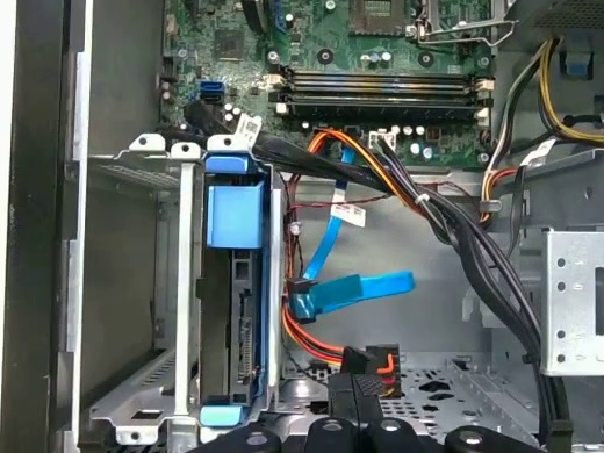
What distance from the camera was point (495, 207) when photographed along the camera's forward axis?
30.1cm

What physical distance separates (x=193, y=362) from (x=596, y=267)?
17.8cm

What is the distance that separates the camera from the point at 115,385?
0.265 m

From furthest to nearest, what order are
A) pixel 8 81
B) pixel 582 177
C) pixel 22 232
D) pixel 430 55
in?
pixel 8 81
pixel 430 55
pixel 582 177
pixel 22 232

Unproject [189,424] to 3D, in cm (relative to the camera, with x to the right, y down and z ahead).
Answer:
(-4.7, 8.4, 19.8)

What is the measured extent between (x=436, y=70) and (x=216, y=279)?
0.237 m

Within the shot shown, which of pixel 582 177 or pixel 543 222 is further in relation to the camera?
pixel 543 222

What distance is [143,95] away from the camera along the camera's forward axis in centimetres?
29.6

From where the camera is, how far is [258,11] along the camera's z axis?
28.5 cm

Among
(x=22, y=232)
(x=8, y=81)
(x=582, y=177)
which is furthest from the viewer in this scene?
(x=8, y=81)

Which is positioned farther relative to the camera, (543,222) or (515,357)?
(515,357)

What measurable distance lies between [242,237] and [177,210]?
0.562 feet

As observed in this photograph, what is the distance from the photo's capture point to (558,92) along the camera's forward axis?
0.344 meters

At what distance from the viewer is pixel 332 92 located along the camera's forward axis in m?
0.327

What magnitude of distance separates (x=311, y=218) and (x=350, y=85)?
10.2 centimetres

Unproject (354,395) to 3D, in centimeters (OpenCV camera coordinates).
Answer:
(1.7, 5.3, 14.6)

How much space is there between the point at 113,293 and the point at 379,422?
0.192 m

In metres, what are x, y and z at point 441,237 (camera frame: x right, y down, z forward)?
(0.087, 0.007, 0.283)

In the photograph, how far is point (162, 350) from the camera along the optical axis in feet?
1.162

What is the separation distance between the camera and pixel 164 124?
331 millimetres

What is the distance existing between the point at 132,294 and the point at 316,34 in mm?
224

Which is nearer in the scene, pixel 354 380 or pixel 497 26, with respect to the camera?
pixel 354 380

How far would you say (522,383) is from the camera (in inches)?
11.38
